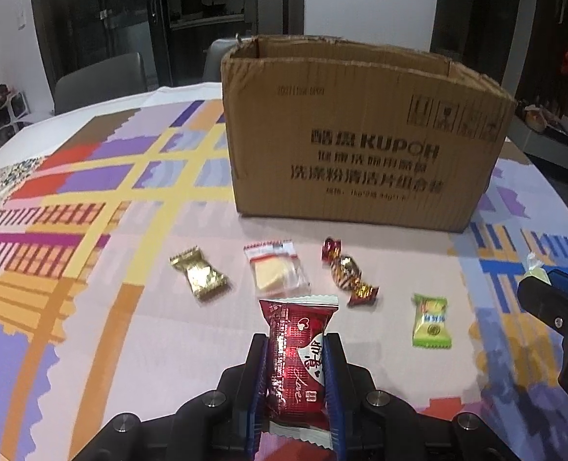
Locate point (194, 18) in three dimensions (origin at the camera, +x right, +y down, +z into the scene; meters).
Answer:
(-1.047, -2.509, 2.753)

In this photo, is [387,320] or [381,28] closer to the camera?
[387,320]

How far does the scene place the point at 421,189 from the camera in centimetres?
24.0

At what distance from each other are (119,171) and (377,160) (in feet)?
1.124

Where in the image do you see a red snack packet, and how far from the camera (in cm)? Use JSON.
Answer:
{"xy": [298, 364], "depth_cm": 10.0}

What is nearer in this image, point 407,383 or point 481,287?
point 407,383

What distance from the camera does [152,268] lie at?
0.817ft

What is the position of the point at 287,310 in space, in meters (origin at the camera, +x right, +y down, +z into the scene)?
(0.001, 0.031, 0.116)

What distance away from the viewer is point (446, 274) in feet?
0.776

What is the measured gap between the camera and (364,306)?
0.711ft

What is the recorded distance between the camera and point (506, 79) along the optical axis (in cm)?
182.3

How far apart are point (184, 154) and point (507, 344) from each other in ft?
1.407

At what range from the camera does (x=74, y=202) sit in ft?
1.098

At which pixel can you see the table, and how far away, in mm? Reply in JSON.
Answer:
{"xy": [54, 374], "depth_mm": 171}

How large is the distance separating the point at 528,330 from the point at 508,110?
18.7 centimetres

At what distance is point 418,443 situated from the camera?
5.1 cm

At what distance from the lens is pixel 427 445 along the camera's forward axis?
0.179 feet

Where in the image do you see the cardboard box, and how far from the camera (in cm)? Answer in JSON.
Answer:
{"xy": [356, 154], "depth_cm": 22.7}

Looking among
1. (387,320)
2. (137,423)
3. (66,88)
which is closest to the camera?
(137,423)

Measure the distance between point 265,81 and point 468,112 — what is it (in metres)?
0.150
